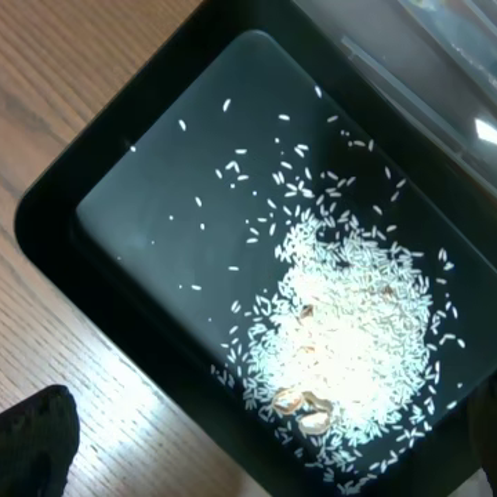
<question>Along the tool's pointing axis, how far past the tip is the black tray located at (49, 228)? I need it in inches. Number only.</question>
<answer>6.4</answer>
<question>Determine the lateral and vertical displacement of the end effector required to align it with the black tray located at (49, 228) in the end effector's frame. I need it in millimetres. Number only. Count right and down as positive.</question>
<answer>-126, 29</answer>
